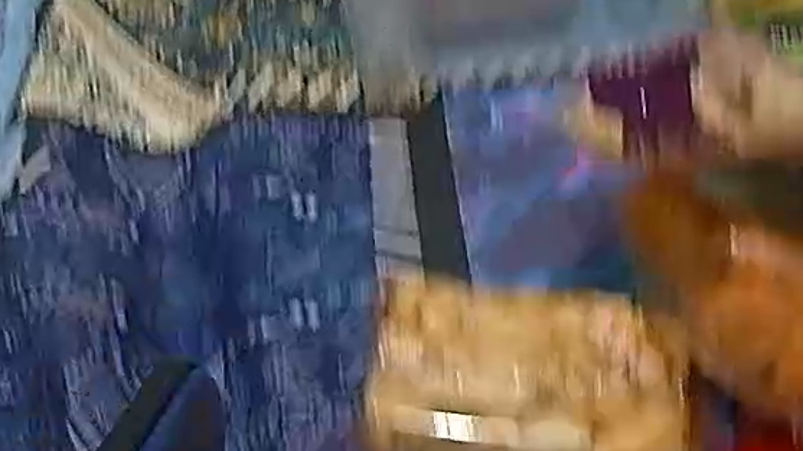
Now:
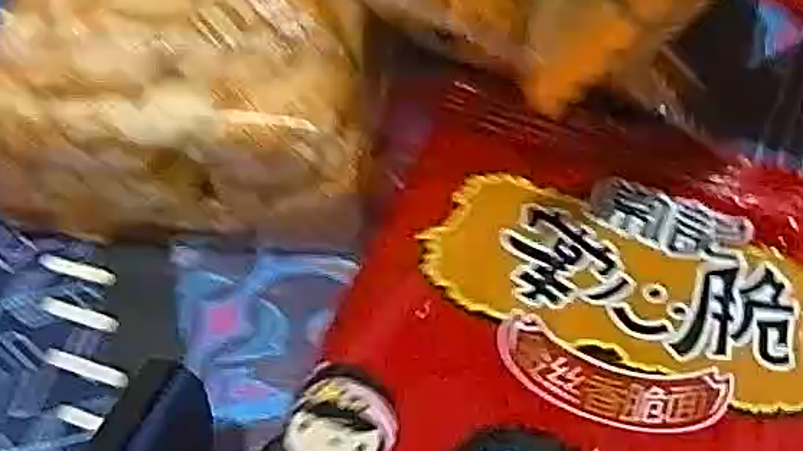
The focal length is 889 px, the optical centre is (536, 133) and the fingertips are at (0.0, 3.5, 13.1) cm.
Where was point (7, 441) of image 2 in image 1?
out of view
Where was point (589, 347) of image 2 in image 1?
out of view
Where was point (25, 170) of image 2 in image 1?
out of view
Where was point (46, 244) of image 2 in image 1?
out of view
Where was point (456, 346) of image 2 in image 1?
out of view
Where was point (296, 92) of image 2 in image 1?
[651, 424]
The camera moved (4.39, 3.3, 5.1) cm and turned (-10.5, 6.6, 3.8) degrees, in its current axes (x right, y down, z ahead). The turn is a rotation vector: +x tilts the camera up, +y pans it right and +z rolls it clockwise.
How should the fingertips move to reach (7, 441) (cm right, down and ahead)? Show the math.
Same point in image 1: out of view, so can't triangulate
Estimated depth: about 12.8 cm
Right of the camera: about -9.2 cm
Down from the camera: about 5.4 cm
Offset = (right, down, depth) - fingertips = (-9.2, 5.4, 12.8) - (0.0, 3.5, 13.1) = (-9.2, 1.9, -0.3) cm
Between the fingers? no
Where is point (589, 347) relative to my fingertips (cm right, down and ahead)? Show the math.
Same point in image 1: out of view, so can't triangulate
Estimated depth: about 12.0 cm
Right of the camera = (x - centre x) * depth / focal length = (589 - 536) * 12.0 / 889 = 0.7 cm
Down from the camera = (y - centre y) * depth / focal length = (347 - 133) * 12.0 / 889 = 2.9 cm
Offset = (right, down, depth) - fingertips = (0.7, 2.9, 12.0) - (0.0, 3.5, 13.1) = (0.7, -0.6, -1.1) cm
Between the fingers? yes
